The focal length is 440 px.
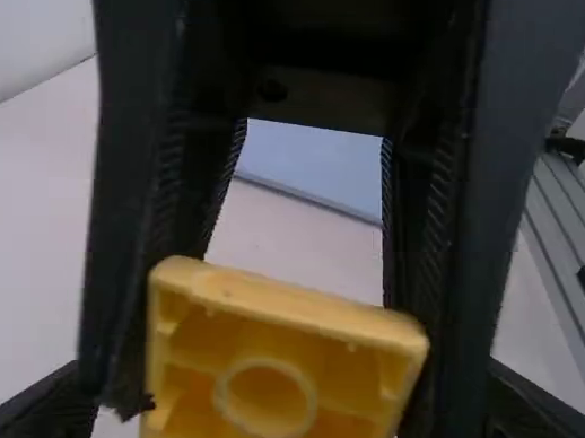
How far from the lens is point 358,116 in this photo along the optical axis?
112 mm

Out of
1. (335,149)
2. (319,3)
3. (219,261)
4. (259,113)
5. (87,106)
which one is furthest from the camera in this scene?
(335,149)

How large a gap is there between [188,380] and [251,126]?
1.915 feet

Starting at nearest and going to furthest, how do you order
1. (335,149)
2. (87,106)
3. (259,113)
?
1. (259,113)
2. (87,106)
3. (335,149)

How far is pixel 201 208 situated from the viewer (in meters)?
0.083

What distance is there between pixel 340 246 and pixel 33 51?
0.474m

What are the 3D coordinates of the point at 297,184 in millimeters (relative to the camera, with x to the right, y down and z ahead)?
(5, -41, 533)

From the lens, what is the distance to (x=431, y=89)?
79mm

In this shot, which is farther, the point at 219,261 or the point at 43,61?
the point at 43,61

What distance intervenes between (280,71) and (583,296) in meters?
0.519

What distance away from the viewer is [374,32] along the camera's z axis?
9.6 cm

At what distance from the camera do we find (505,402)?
2.75 inches

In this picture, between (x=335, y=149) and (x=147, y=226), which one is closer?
(x=147, y=226)

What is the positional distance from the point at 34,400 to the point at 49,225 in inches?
14.15

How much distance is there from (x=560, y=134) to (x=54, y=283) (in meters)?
0.842

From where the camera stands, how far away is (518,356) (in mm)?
417

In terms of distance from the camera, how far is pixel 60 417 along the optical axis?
0.217 ft

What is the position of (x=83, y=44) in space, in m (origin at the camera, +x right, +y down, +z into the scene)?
(-0.326, -0.271, 0.669)

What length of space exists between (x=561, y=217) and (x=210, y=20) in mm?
672

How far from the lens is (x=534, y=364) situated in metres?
0.415

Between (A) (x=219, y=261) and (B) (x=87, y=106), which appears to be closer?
(A) (x=219, y=261)

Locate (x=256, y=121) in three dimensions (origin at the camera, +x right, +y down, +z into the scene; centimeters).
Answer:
(-5.2, -14.1, 63.5)

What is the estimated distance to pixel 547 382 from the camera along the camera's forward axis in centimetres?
40.1
